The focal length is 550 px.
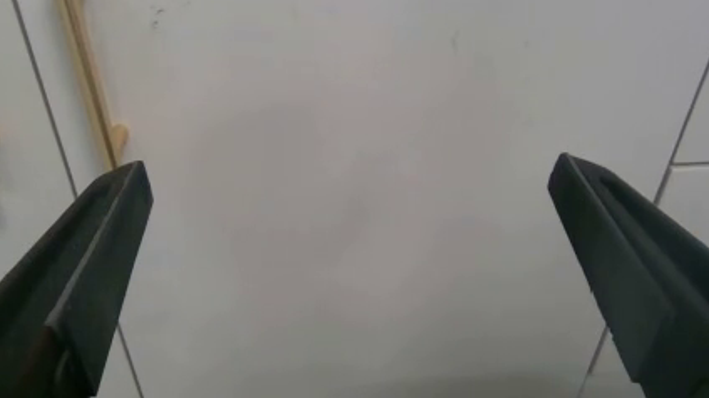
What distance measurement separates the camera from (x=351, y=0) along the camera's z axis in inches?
10.76

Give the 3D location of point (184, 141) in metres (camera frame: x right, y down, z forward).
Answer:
(-0.097, -0.033, 0.306)

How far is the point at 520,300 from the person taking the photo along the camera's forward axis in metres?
0.431

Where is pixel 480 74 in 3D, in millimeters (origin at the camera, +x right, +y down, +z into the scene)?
(70, -69, 309)

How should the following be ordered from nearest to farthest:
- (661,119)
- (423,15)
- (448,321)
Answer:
(423,15) < (661,119) < (448,321)

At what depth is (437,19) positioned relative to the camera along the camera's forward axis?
11.28 inches

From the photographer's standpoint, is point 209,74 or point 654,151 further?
point 654,151

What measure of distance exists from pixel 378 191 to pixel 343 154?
0.037 meters

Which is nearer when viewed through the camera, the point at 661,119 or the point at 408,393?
the point at 661,119

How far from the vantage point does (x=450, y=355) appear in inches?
18.20

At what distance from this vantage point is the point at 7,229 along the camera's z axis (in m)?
0.330

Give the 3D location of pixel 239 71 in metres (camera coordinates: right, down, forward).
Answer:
(-0.061, -0.068, 0.287)

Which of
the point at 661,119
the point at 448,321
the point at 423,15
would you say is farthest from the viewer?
the point at 448,321

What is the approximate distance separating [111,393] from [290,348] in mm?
157

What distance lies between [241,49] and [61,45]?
99 mm

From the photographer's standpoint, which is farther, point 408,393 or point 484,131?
point 408,393

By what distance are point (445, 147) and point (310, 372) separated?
0.228 meters

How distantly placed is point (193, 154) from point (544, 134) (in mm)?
212

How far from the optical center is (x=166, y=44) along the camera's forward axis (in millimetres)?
272

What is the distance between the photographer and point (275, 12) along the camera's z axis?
0.888 ft

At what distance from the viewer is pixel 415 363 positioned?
1.517 ft

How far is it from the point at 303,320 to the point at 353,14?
23.2cm

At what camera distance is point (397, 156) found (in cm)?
33.4
